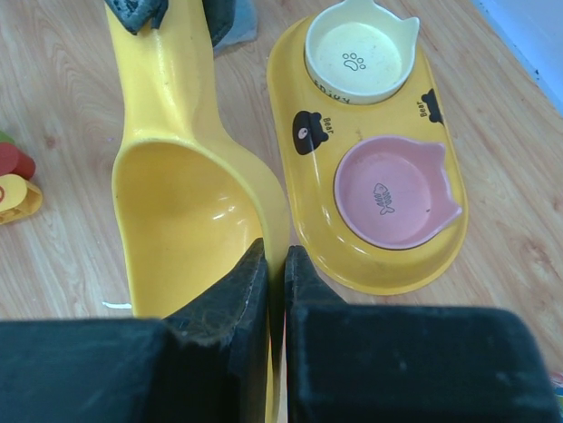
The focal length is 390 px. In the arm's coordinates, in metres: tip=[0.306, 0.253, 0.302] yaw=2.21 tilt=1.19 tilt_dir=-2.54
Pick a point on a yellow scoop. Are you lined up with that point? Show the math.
Yellow scoop: at (187, 205)
Going straight down, the gripper lands at: (279, 250)
Gap right in the picture: about -0.036 m
Gap up in the picture: about 0.015 m
Picture right, in the arm's axes = (cos(yaw), sin(yaw)) = (cos(2.21), sin(2.21)) = (-0.597, 0.803)
Picture up, in the arm's axes = (-sin(yaw), cos(yaw)) = (-0.803, -0.597)
Move = gap right * picture right + gap up * picture up = -0.036 * (-0.597, 0.803) + 0.015 * (-0.803, -0.597) = (0.009, -0.038) m
New position = tip + move = (0.306, 0.253) + (0.009, -0.038) = (0.315, 0.215) m
Distance to move = sqrt(0.009^2 + (-0.038)^2) = 0.039 m
Lined up (within 0.02 m)? 0.039 >= 0.02, so no
